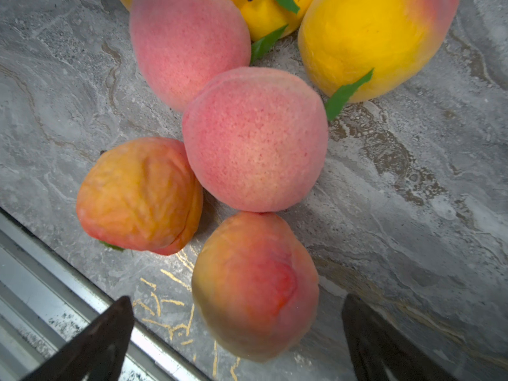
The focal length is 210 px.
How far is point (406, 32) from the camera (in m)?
0.103
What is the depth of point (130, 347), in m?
0.159
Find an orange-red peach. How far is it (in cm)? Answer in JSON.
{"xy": [255, 287], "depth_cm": 8.8}
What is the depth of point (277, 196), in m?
0.098
